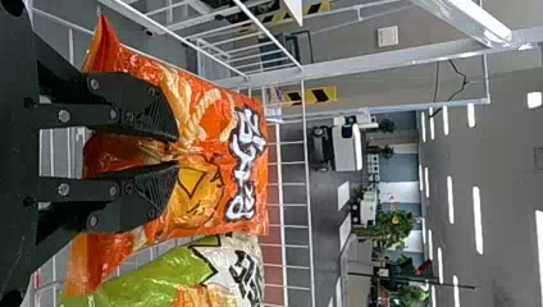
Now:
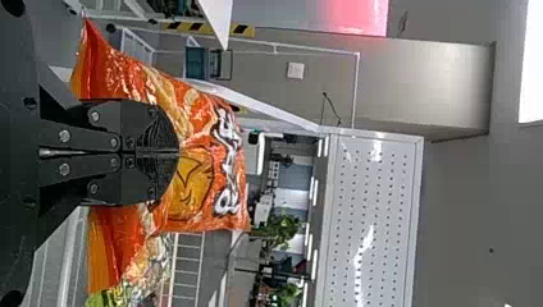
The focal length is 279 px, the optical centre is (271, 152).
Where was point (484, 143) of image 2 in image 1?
out of view
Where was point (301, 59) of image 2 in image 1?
[393, 20]
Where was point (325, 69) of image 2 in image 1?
[429, 23]
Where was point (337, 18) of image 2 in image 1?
out of view
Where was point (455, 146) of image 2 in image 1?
out of view
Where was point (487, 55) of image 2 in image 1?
out of view
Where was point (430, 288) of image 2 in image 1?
out of view
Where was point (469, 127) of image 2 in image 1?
out of view
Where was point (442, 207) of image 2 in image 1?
out of view
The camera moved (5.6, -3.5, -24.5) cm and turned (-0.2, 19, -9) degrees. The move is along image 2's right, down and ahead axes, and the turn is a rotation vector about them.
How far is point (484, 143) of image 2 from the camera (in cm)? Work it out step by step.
Same point in image 1: out of view, so can't triangulate
Depth: about 213.3 cm
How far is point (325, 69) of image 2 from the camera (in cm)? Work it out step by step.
Same point in image 1: (429, 23)
Lens distortion: small
With the camera's turn undone = (429, 23) rotated by (0.2, -19, 9) degrees = (339, 54)
Parallax in y = 54 - 69 = -15 px
Pixels from centre = 54 - 152 = -98 px
Depth = (focal length * move down - pixels from centre * move ahead) / parallax = (279 * (-3.5) - (-98) * (-24.5)) / (-15) = (-976.5 - 2401) / (-15) = -3377.5 / (-15) = 225.2 cm
